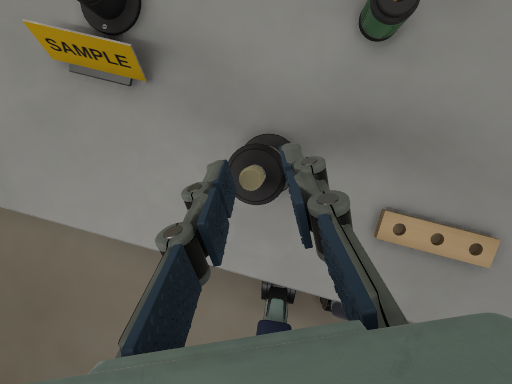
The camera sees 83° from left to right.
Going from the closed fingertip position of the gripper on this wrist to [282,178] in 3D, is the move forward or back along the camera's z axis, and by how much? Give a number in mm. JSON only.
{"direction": "forward", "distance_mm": 61}

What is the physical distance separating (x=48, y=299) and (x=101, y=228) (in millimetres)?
1309

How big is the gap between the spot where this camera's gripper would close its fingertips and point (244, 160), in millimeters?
59

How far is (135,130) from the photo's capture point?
16.43 inches

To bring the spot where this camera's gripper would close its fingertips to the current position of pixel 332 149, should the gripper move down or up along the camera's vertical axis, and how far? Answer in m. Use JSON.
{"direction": "up", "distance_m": 0.053}

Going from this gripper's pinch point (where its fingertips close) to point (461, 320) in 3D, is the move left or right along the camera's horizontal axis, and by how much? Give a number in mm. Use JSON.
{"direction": "right", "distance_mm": 29}

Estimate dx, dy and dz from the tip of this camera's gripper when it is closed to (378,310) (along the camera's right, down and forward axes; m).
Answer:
(0.029, 0.033, -0.100)

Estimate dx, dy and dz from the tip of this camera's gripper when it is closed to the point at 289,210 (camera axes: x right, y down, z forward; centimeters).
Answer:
(4.7, 3.1, 24.1)

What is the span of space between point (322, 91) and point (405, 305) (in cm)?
32.1

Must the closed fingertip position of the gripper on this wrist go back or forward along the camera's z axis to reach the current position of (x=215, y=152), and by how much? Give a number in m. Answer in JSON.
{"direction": "forward", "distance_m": 0.240}

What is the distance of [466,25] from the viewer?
35.6 centimetres

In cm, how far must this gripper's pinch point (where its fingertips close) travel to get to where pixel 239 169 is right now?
6.0

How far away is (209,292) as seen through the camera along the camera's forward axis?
131.1 centimetres

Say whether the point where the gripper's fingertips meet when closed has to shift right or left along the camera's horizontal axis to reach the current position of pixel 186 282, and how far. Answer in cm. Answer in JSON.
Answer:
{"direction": "left", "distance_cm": 2.7}

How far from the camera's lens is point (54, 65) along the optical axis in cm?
41.6

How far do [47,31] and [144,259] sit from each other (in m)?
1.115

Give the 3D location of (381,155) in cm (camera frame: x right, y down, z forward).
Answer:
(16.7, -4.9, 38.8)

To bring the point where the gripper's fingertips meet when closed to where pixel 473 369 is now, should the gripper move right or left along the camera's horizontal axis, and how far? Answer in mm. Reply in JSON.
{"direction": "right", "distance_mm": 26}

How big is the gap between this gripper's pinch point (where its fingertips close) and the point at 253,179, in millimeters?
26

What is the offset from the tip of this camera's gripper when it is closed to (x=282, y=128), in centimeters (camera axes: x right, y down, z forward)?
(3.6, -8.2, 22.6)
